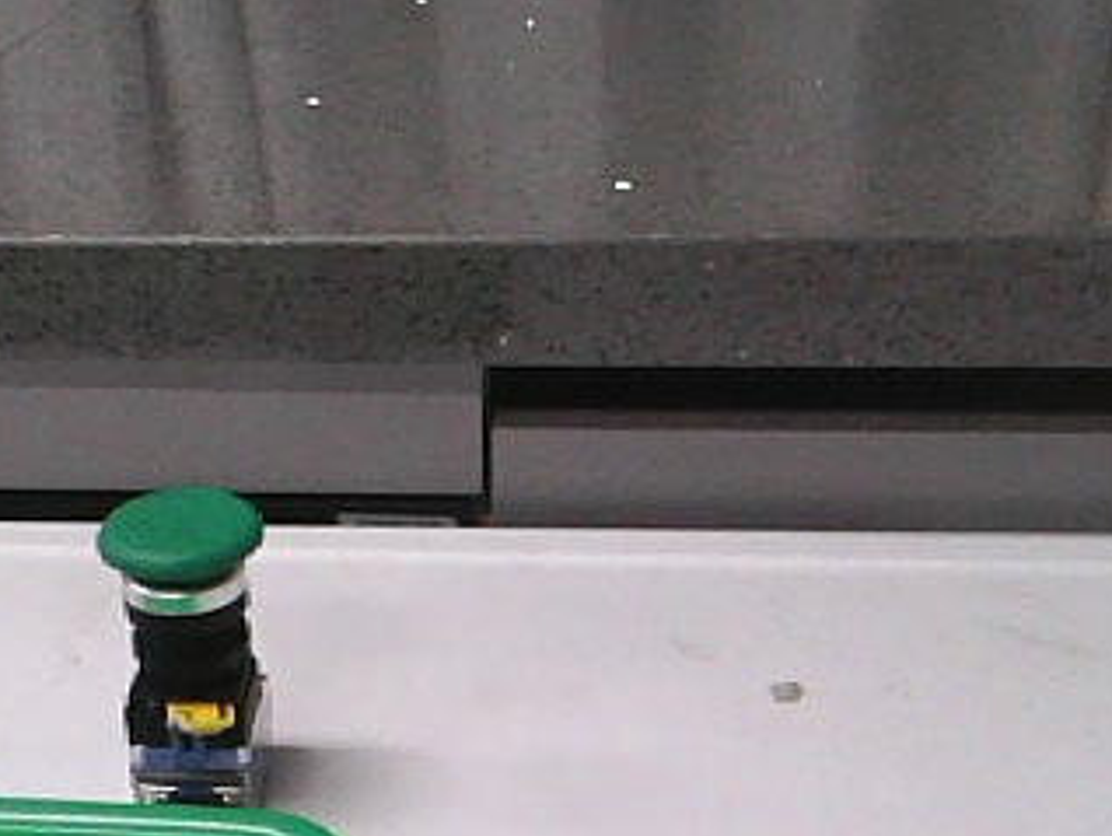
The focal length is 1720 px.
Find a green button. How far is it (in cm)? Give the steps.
Pixel: (176, 536)
Endpoints: (99, 536), (260, 536)
Size in pixels = 260 - 99 = 161 px
Real size ≈ 3.6 cm
Distance = focal length × real size / size in pixels = 1720 × 3.6 / 161 = 38.5 cm
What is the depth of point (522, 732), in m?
0.452
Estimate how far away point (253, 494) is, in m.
0.571
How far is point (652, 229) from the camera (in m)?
0.497
